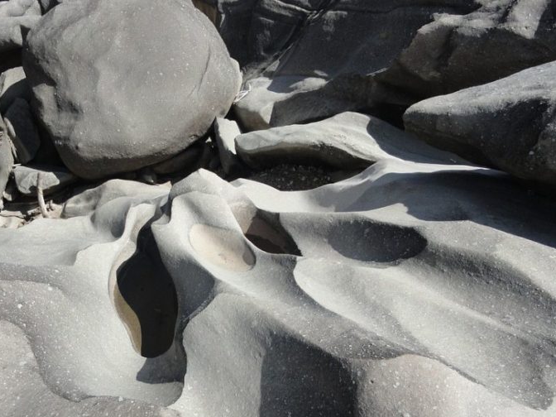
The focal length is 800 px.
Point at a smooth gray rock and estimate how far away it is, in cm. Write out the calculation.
Location: (336, 144)
Edge pixels: (236, 144), (465, 161)
Size in pixels = √((465 − 236)² + (161 − 144)²) = 230 px
Real size ≈ 78.8 cm
Distance = focal length × real size ÷ size in pixels = 800 × 78.8 ÷ 230 = 274.1 cm
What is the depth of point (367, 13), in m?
3.071
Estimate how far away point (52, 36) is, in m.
3.019
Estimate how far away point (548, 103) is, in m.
1.812
